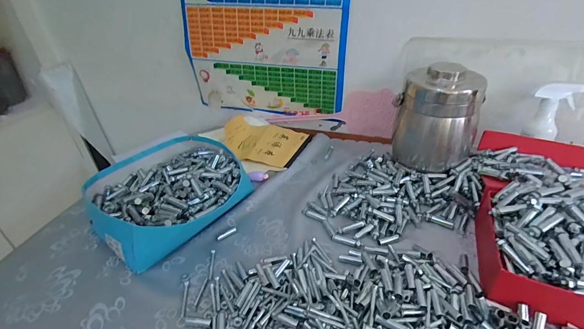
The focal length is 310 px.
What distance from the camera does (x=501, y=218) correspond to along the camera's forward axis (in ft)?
1.589

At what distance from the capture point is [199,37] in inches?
34.52

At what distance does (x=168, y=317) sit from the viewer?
45.1 centimetres

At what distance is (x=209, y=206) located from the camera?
1.801 feet

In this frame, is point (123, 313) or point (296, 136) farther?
point (296, 136)

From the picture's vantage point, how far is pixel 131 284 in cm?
50.5

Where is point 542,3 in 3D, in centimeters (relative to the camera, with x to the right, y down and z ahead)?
(51.3, -33.1, 63.3)

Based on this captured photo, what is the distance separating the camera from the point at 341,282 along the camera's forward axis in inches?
18.74

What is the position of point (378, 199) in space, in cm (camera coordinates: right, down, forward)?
(17.3, 6.9, 61.7)

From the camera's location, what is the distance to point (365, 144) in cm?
83.0

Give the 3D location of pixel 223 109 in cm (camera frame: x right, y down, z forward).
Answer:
(-22.5, -18.0, 100.8)

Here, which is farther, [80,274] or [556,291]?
[80,274]

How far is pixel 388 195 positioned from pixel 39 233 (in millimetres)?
696

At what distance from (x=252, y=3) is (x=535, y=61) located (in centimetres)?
67.3

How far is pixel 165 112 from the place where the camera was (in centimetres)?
146.5

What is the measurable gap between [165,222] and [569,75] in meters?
0.875

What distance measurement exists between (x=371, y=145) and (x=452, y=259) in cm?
37.4

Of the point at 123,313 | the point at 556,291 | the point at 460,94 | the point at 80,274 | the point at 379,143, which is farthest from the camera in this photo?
the point at 379,143

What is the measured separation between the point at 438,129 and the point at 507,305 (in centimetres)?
33.6

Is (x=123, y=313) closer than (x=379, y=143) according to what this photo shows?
Yes

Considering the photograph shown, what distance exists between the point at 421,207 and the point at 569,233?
8.88 inches

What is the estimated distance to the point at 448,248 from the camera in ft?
1.748

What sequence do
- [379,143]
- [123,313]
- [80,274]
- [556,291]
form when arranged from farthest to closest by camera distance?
[379,143], [80,274], [123,313], [556,291]
